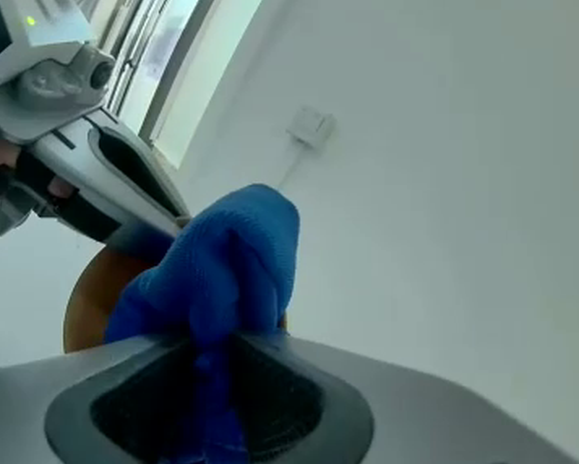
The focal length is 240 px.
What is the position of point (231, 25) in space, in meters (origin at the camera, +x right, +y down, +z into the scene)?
(-0.257, -1.179, 1.088)

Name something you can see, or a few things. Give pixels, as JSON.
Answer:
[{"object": "bowl", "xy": [91, 289]}]

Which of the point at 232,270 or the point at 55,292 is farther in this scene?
the point at 55,292

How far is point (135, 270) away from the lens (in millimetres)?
114

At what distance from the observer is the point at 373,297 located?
1.625 feet

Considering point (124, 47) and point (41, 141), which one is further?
point (124, 47)

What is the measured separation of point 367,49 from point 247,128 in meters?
0.36

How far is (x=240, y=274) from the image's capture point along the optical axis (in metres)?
0.10

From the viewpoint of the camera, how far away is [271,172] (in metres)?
0.61

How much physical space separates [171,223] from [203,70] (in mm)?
1505

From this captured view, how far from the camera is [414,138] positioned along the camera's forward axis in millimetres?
455

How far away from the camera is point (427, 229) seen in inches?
17.72

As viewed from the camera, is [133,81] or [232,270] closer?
[232,270]

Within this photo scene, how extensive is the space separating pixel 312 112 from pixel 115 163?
492 millimetres

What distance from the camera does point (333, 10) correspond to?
1.634 feet

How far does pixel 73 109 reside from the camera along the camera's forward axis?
0.272 feet

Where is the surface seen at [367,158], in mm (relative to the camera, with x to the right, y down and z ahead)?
(164, -147, 501)

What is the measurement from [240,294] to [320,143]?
508 millimetres
